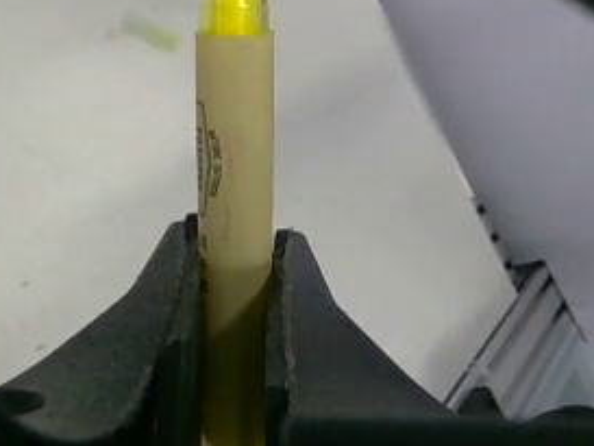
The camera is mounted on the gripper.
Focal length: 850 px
the spot at (384, 114) camera depth: 0.702 m.
estimated depth of the spot at (18, 331): 0.413 m.
the spot at (545, 94) camera range: 0.754 m.
camera-to-spot at (564, 46) distance: 0.727 m.
more remote of the spot at (53, 175) and the spot at (436, 325): The spot at (436, 325).
estimated depth of the spot at (320, 5): 0.676 m.
